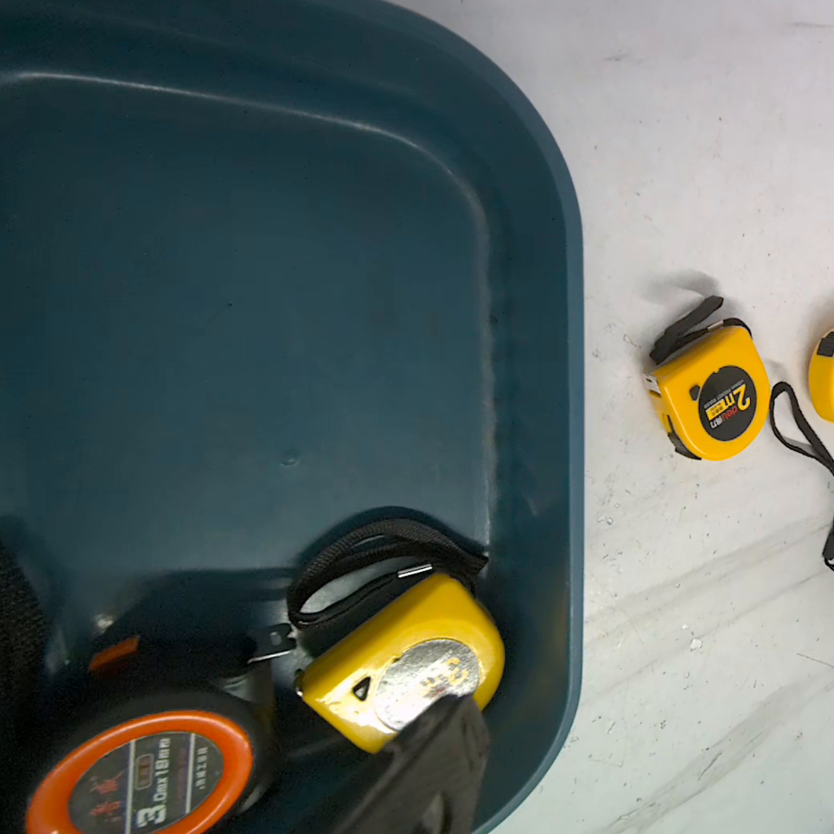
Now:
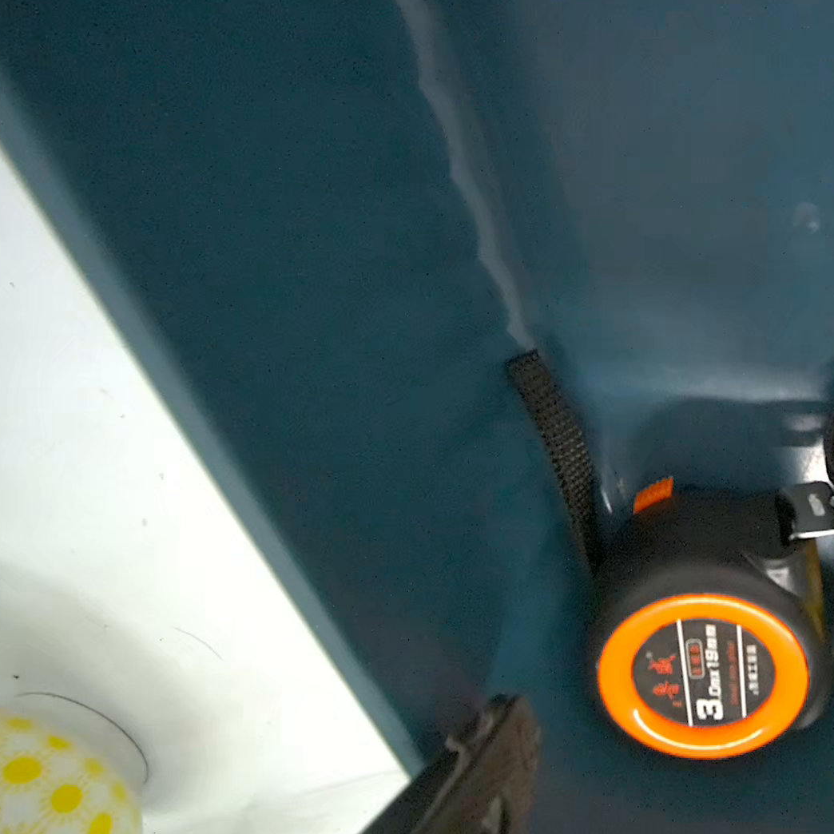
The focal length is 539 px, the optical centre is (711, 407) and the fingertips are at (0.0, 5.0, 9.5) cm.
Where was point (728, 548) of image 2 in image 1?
[189, 676]
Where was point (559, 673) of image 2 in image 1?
out of view
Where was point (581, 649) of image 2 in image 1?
[2, 800]
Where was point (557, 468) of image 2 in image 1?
[3, 639]
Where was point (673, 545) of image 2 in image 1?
[130, 683]
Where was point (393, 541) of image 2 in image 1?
out of view
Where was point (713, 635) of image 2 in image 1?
[166, 746]
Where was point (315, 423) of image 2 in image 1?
out of view
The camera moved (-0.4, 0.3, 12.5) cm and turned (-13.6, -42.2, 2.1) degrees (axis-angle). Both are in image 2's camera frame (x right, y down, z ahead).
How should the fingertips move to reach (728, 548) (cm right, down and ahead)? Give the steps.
Match in image 1: (189, 676)
Lens distortion: small, but non-square pixels can throw off triangulation
Estimated depth ≈ 11.5 cm
Right of the camera ≈ 0.4 cm
Down from the camera ≈ 2.8 cm
Offset = (right, down, depth) - fingertips = (0.4, 2.8, 11.5) - (0.0, 5.0, 9.5) = (0.4, -2.2, 2.0) cm
Between the fingers? no
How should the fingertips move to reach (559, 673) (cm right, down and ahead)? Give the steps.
Match in image 1: out of view, so can't triangulate
Estimated depth ≈ 12.2 cm
Right of the camera ≈ -3.5 cm
Down from the camera ≈ 5.7 cm
Offset = (right, down, depth) - fingertips = (-3.5, 5.7, 12.2) - (0.0, 5.0, 9.5) = (-3.5, 0.7, 2.7) cm
Between the fingers? no
